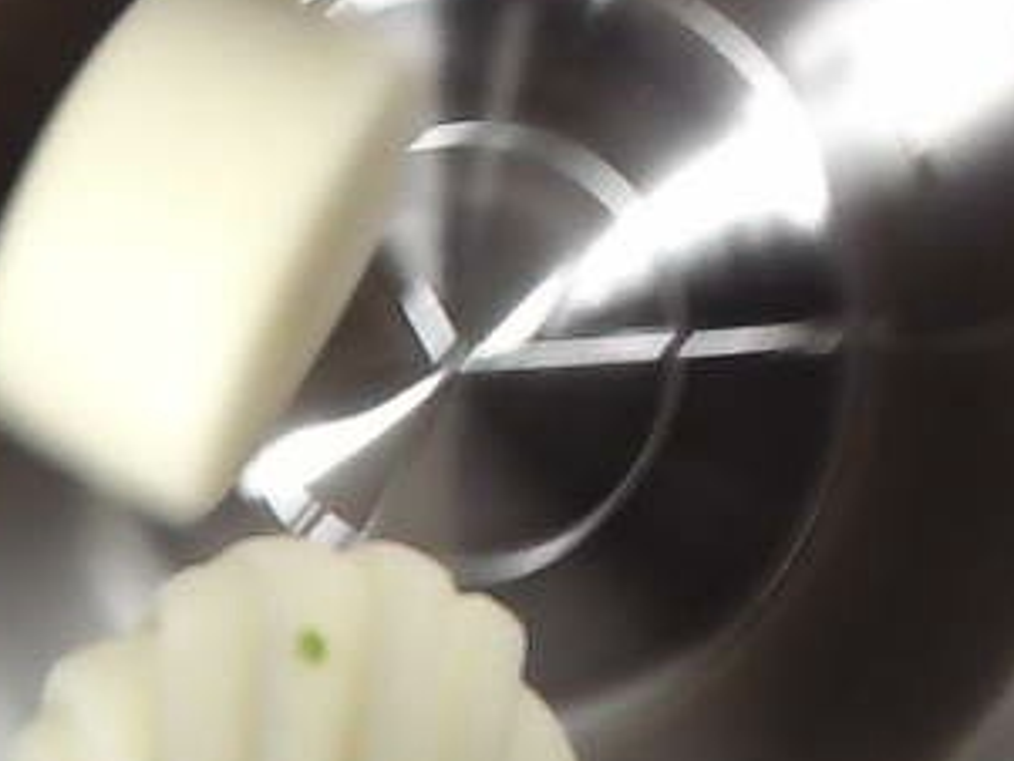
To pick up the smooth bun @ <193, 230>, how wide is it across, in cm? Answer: Just about 4.2 cm.
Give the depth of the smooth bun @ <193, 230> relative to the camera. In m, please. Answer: About 0.165 m.
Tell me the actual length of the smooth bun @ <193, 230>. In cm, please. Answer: I'd say 6.0 cm.
